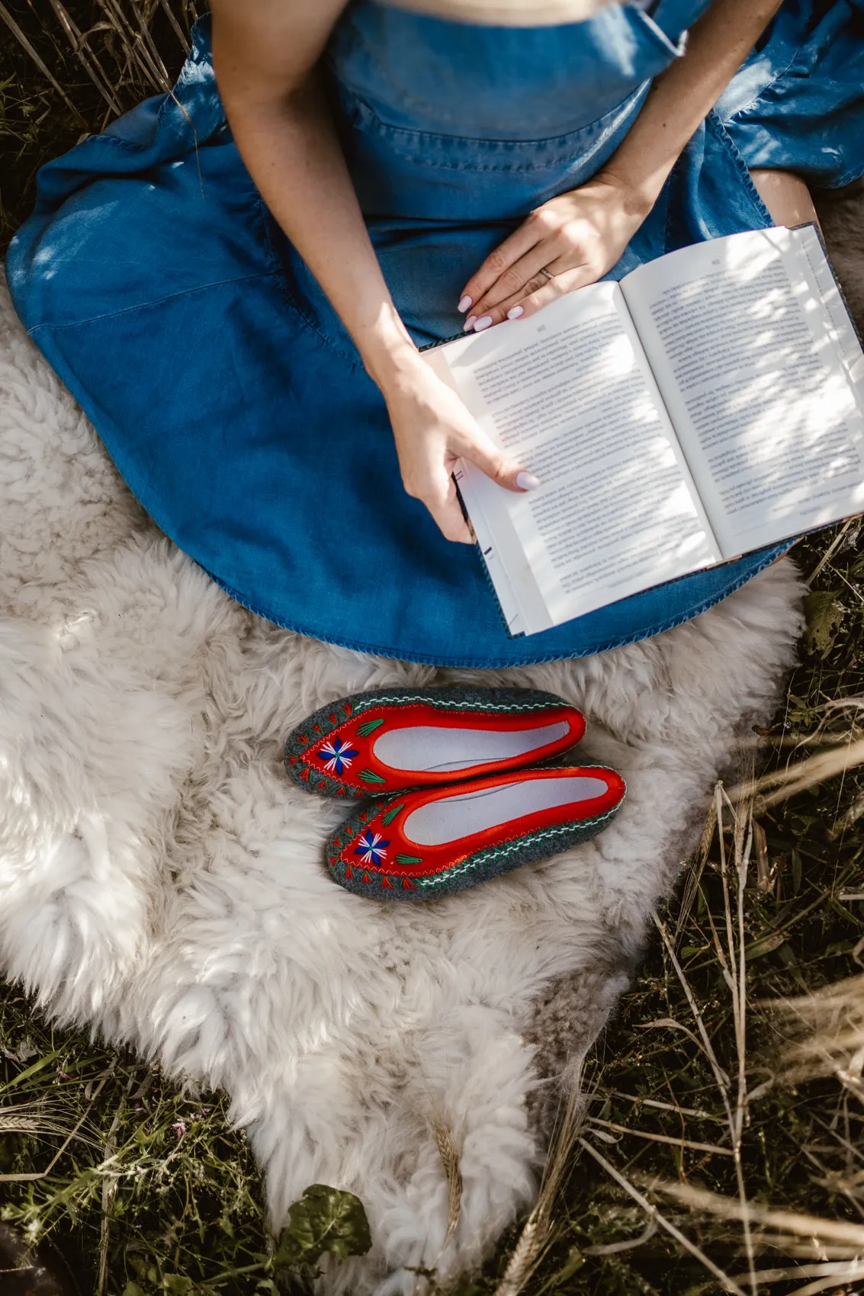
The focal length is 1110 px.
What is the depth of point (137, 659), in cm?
91.3
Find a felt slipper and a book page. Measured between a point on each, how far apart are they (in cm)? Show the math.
Felt slipper: pixel (425, 738), depth: about 95.8 cm
Book page: pixel (580, 457), depth: about 74.4 cm
Difference in the image plane: about 23.1 cm
Depth difference = 95.8 - 74.4 = 21.4 cm
Total distance = sqrt(difference in the image plane^2 + depth difference^2) = sqrt(23.1^2 + 21.4^2) = 31.5 cm
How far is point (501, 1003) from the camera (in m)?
0.887
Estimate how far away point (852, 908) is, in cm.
91.8
